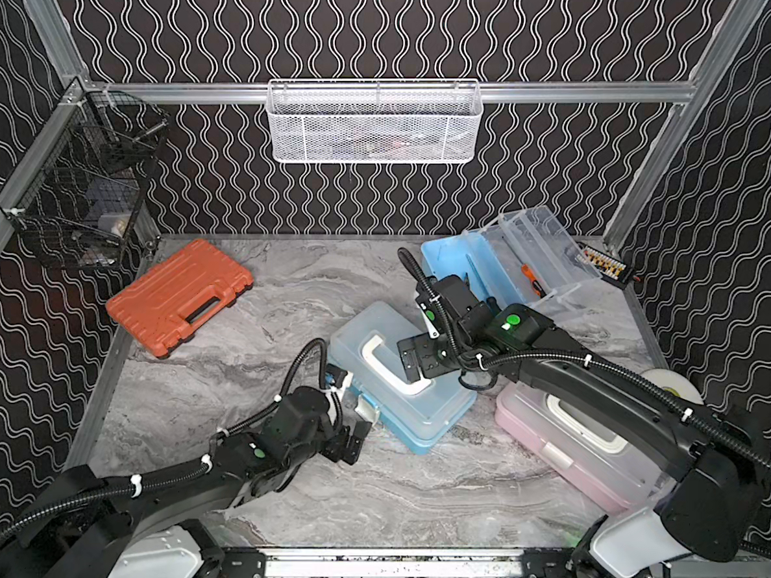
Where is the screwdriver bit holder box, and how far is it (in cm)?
(601, 263), 115.1 cm
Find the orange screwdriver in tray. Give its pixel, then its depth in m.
(528, 272), 1.028 m
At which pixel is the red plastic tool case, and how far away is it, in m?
(176, 300), 1.040 m
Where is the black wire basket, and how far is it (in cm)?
(90, 217), 86.1 cm
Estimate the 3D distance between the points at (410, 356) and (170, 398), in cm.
51.5
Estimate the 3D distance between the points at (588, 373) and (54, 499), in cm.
53.6
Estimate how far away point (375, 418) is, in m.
0.91
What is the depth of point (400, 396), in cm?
81.3
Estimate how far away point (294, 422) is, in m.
0.65
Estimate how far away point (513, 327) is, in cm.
55.9
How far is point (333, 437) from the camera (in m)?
0.76
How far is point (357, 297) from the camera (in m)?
1.11
